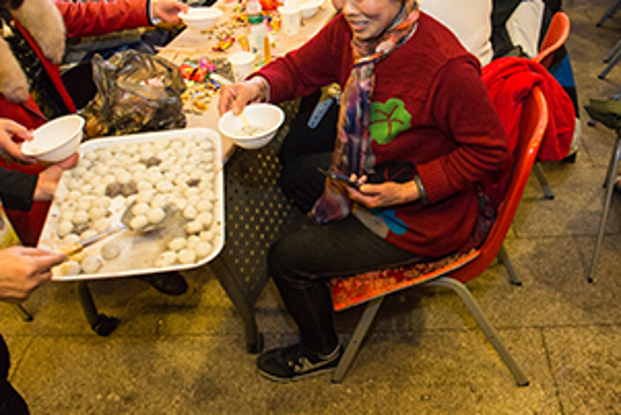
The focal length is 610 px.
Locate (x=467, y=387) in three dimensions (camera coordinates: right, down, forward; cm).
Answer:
(56, 62, 218)

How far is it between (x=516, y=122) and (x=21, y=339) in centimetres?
205

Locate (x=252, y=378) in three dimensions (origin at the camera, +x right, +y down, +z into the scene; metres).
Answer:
(-0.20, 0.60, 2.31)

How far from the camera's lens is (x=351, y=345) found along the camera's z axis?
213 cm

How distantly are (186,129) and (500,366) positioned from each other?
139 cm

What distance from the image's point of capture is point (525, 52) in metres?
2.45

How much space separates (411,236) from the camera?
5.90ft

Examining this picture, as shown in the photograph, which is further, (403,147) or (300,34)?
(300,34)

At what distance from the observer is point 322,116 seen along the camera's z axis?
2.39m

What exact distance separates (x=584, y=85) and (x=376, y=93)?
2.49 m

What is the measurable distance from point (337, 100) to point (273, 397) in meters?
1.10

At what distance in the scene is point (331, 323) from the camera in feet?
7.18

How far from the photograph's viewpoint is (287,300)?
2050 mm

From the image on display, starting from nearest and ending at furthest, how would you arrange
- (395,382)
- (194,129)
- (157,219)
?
(157,219) → (194,129) → (395,382)

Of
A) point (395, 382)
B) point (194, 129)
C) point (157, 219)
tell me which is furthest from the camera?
point (395, 382)

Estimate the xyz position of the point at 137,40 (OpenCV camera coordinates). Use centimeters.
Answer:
(-77, -76, 274)

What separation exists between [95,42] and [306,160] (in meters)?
1.15

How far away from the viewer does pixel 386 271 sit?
6.37ft

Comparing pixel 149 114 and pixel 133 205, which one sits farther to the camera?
pixel 149 114

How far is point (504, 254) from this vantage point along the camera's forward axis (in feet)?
8.26

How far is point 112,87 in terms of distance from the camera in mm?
2000

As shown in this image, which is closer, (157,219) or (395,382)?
(157,219)

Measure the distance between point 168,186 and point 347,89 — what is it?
0.57 m
